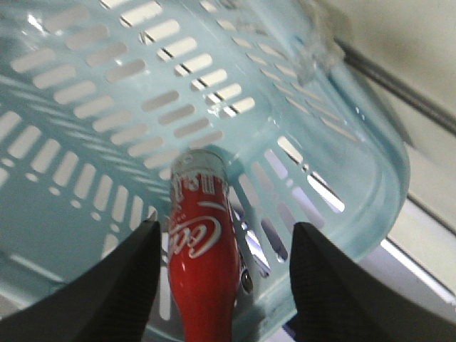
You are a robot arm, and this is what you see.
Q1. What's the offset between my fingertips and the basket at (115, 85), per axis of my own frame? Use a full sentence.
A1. Seen from the gripper's frame, the fingertips reach the basket at (115, 85) by moving 4 inches left, 1 inch up and 8 inches forward.

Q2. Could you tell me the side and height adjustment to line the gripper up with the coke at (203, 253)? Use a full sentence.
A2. The sideways and vertical offset from the gripper's axis to the coke at (203, 253) is 1 inch left and 3 inches down.

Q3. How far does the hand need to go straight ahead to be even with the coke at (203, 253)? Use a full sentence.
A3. Counting only the direction the gripper points, the coke at (203, 253) is ahead of the jaw tips by 4 inches.

